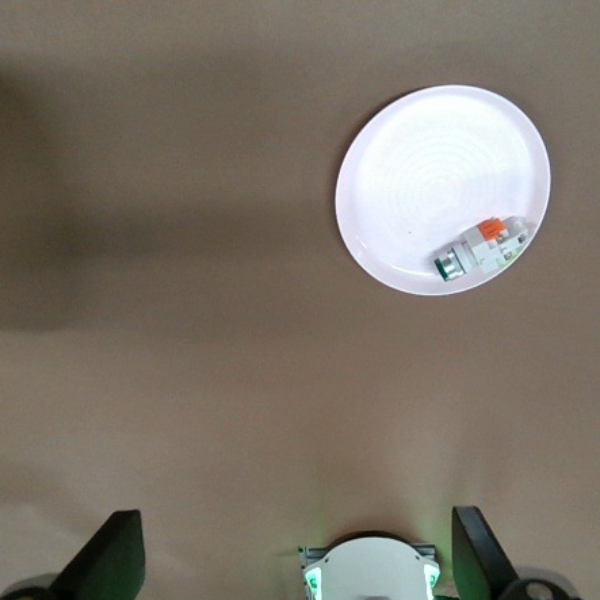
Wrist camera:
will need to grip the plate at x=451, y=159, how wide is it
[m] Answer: 0.184 metres
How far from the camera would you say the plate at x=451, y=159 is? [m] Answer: 0.447 metres
